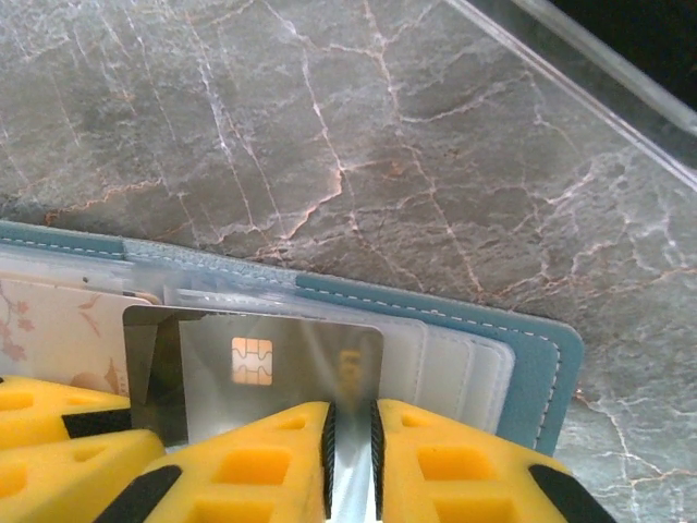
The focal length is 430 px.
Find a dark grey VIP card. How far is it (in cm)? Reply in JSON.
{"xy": [216, 371], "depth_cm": 8.8}
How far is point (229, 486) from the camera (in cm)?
5.8
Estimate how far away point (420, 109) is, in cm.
7.7
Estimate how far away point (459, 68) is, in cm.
7.3
